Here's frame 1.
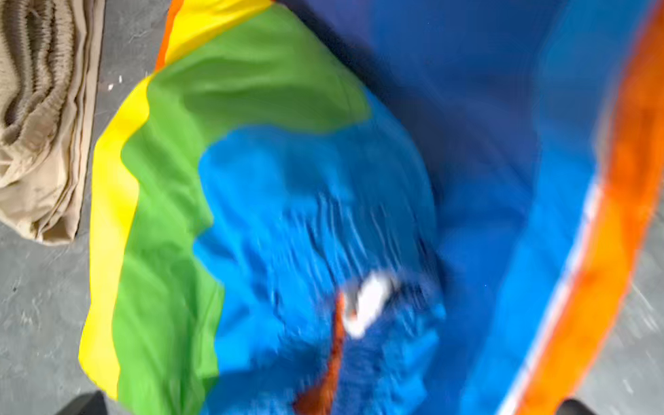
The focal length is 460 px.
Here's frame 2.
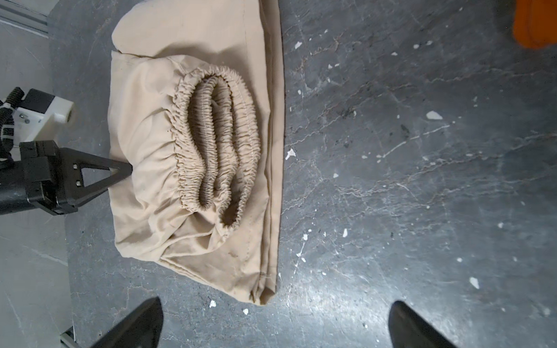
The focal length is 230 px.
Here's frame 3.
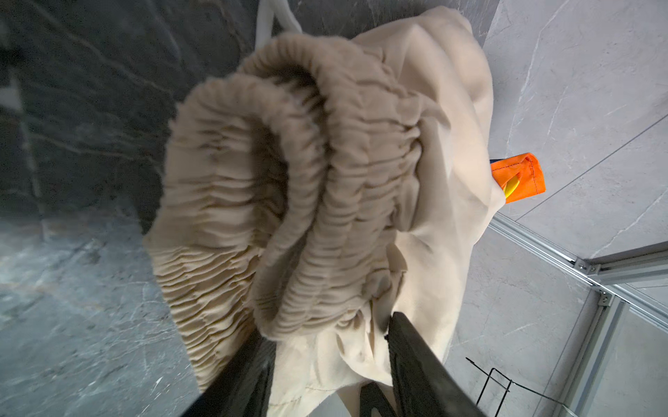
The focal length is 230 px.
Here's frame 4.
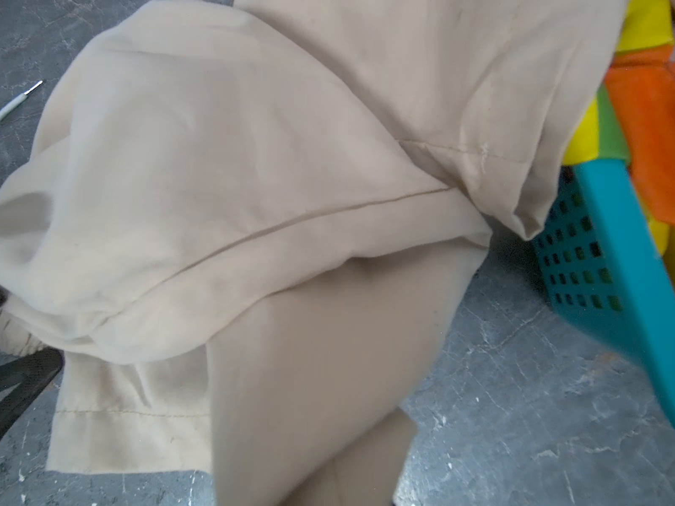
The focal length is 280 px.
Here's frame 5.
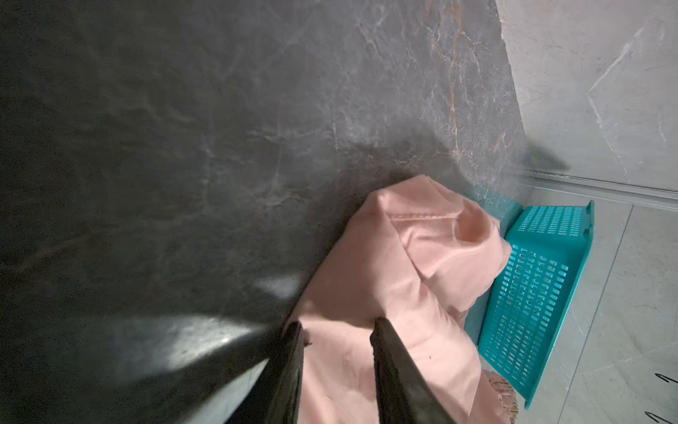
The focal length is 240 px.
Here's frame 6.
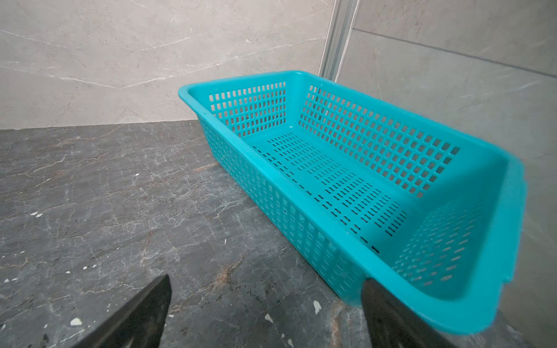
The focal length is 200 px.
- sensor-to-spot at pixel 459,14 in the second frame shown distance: 14.8 centimetres
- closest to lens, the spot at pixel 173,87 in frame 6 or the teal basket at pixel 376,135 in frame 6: The teal basket at pixel 376,135 in frame 6
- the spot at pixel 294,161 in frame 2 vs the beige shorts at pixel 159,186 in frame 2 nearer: The spot at pixel 294,161 in frame 2
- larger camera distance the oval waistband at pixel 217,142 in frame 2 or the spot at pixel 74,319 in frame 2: The spot at pixel 74,319 in frame 2
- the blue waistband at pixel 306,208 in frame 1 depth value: 15.4 centimetres
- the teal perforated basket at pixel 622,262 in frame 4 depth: 8.6 centimetres
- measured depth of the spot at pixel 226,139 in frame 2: 21.8 centimetres
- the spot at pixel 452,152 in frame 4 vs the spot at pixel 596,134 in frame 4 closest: The spot at pixel 596,134 in frame 4
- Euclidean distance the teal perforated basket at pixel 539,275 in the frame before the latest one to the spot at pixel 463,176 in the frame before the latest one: 33.6 centimetres
